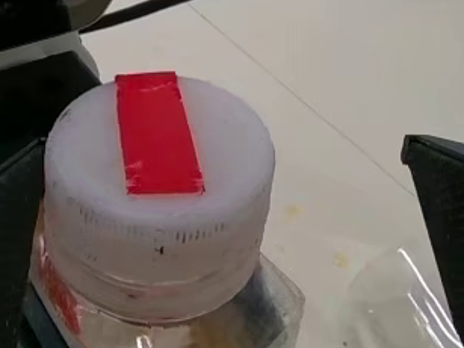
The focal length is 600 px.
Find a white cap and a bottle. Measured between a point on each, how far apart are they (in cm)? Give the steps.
White cap: pixel (156, 259), depth: about 9.4 cm
Bottle: pixel (160, 289), depth: about 9.8 cm
Offset across the image: about 0.6 cm
Depth offset = 9.8 - 9.4 = 0.4 cm
Distance = sqrt(offset across the image^2 + depth offset^2) = sqrt(0.6^2 + 0.4^2) = 0.7 cm
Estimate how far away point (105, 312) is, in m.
0.105
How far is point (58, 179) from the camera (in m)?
0.098
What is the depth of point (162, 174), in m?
0.097
